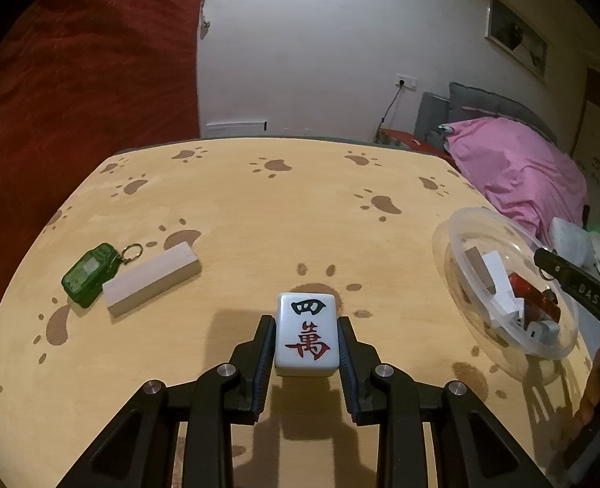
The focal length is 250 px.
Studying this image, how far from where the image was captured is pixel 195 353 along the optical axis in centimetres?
14.8

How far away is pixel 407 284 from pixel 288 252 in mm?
113

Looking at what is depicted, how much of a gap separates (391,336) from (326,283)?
69 millimetres

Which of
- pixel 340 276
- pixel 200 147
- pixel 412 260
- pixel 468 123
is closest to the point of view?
pixel 340 276

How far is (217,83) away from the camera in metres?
1.284

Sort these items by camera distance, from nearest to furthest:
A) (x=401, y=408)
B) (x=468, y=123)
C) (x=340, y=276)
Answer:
(x=401, y=408) < (x=340, y=276) < (x=468, y=123)

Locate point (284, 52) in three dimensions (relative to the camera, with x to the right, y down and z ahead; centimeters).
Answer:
(-9.8, -118.9, 120.8)

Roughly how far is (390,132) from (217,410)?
5.714 ft

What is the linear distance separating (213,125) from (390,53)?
1.286m

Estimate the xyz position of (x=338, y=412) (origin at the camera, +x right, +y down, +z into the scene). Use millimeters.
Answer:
(24, 103, 128)

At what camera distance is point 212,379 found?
6.9 centimetres

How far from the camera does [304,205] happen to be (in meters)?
0.287

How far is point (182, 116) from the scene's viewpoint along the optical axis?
3.340 feet

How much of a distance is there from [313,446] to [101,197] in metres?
0.401

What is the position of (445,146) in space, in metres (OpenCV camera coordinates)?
(0.939, -0.648, 1.343)

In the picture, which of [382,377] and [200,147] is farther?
[200,147]

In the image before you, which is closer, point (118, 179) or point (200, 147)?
point (118, 179)

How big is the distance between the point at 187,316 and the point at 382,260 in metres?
0.180

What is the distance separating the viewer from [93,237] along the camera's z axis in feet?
0.729

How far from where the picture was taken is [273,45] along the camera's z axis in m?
1.169

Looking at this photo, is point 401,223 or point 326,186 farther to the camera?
point 326,186

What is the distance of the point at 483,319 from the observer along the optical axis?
18.0 cm

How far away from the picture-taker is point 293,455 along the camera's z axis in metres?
0.105
